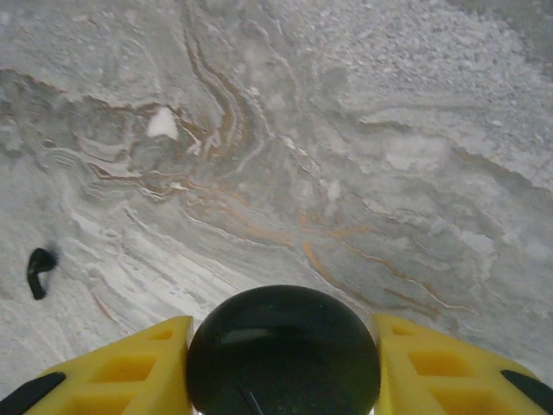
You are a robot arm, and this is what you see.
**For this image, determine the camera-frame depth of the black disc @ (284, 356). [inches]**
The black disc @ (284, 356) lies at roughly 3.0 inches from the camera.

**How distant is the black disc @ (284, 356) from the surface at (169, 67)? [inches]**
The straight-line distance between the surface at (169, 67) and the black disc @ (284, 356) is 6.8 inches.

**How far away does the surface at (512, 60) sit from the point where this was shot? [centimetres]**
Relative to the camera, the surface at (512, 60) sits at a depth of 12.9 centimetres.

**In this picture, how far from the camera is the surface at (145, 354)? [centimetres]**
The surface at (145, 354) has a depth from the camera of 7.3 centimetres.

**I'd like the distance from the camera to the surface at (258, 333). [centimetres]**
The surface at (258, 333) is at a depth of 7.7 centimetres.

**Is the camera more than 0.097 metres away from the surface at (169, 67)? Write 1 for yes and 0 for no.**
1

